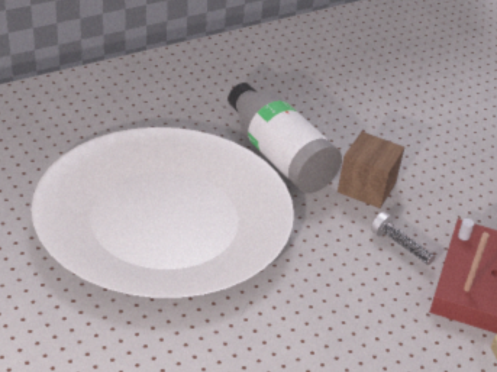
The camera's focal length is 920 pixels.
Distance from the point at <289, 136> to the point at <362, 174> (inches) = 3.1 inches
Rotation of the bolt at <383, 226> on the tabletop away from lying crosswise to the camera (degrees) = 48 deg
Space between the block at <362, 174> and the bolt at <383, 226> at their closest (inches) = 1.0 inches
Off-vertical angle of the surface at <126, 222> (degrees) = 90 deg
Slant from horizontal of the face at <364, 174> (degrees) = 90 deg
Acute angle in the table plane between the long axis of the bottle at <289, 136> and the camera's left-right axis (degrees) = 57 deg
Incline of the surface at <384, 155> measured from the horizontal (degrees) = 0 deg
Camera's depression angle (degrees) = 40 deg
